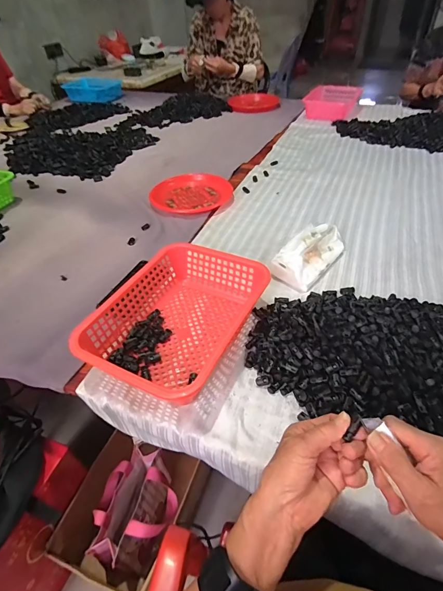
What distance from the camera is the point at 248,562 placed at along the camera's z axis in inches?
11.37

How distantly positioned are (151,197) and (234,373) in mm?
606

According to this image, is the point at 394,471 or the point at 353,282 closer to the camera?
the point at 394,471

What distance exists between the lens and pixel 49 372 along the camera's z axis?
567 mm

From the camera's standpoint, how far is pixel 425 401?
0.46 m

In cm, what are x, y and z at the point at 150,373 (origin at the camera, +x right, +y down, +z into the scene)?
(-11.2, 12.3, 53.9)

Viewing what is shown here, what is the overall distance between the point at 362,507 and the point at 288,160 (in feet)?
3.27

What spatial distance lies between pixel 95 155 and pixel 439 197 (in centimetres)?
100.7

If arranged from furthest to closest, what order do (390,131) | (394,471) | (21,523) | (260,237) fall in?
(390,131) → (260,237) → (21,523) → (394,471)

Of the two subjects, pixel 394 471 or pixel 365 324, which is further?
pixel 365 324

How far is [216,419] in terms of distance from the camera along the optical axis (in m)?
0.48

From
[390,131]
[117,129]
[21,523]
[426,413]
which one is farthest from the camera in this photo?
[117,129]

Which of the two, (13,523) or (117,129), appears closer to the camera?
(13,523)

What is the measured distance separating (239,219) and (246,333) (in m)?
0.37

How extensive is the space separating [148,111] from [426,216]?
4.014 feet

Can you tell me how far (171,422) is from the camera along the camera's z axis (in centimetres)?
48.2

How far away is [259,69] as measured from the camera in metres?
1.64

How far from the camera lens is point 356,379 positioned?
481 millimetres

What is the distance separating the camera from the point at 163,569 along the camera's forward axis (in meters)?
0.39

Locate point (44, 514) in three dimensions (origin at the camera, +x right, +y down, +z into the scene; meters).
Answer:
(-0.324, 0.399, 0.621)

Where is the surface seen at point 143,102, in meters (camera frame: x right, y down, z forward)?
(-0.368, -0.902, 1.609)

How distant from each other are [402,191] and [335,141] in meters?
0.40

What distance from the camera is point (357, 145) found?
1172 millimetres
